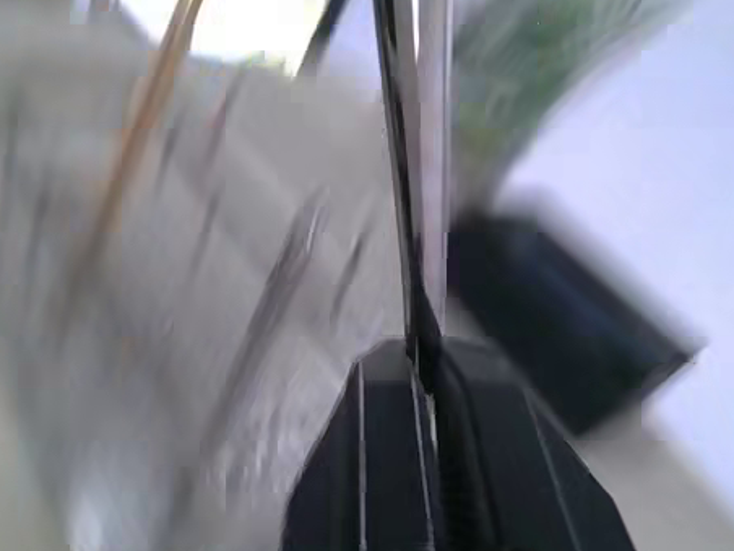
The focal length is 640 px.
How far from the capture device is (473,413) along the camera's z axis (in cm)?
7.1

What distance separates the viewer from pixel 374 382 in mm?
79

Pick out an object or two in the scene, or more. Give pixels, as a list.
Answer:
- metal spoon (431, 99)

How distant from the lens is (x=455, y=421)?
0.235ft

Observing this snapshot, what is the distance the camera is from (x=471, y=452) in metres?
0.066

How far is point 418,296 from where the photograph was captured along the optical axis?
0.089 metres

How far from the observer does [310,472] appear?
0.070 metres

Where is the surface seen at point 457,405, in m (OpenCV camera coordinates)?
(0.010, 0.015, 0.073)

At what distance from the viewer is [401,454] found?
2.66 inches

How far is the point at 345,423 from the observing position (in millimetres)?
74

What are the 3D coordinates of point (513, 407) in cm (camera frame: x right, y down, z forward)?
(1.6, 1.5, 7.3)
